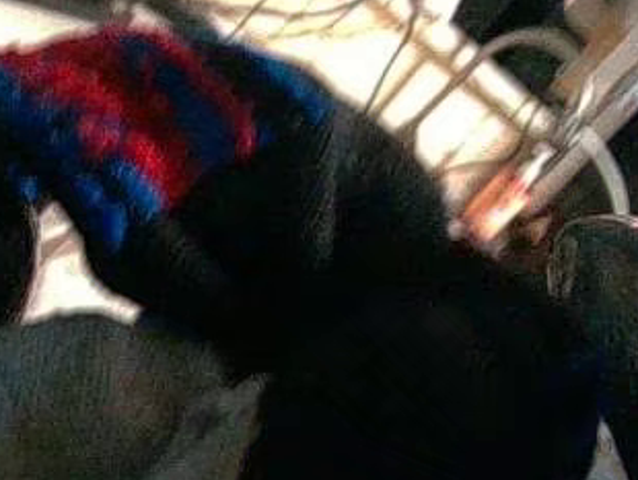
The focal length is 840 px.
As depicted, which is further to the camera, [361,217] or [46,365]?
[361,217]

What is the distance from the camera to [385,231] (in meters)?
0.094

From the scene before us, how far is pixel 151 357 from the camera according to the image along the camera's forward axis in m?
0.080

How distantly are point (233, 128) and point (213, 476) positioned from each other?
0.034 m

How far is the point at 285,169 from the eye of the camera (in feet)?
0.285

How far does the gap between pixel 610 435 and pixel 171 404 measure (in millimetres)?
47

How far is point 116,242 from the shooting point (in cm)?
8.0

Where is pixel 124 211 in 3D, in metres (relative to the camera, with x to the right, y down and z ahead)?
(-0.019, -0.003, 0.080)

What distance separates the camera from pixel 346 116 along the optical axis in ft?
0.309

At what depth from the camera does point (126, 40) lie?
0.090m

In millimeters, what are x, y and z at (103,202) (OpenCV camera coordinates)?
(-21, -4, 79)

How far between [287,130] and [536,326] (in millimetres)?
34

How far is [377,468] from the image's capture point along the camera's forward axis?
0.272 feet

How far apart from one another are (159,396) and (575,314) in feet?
0.160

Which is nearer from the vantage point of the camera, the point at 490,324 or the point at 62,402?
the point at 62,402

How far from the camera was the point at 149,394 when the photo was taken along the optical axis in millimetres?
78

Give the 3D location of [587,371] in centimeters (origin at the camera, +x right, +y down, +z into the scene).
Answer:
(2.7, 1.3, 9.3)

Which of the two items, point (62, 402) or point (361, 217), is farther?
point (361, 217)

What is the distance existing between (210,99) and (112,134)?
0.037 feet

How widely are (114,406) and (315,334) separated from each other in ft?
0.071

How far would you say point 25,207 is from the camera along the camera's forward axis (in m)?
0.080
